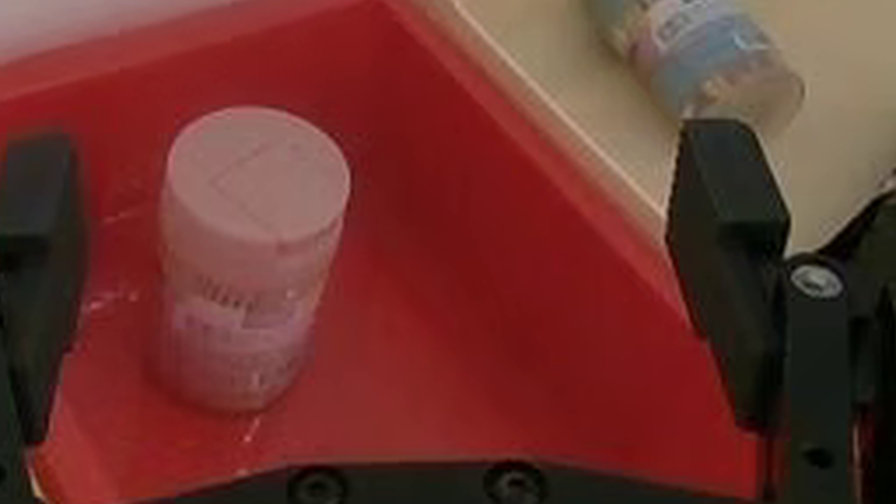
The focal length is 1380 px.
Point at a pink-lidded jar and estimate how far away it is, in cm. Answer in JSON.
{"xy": [253, 173], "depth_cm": 38.4}
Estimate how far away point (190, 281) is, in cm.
38.3
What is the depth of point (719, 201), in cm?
16.1
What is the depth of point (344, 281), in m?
0.472
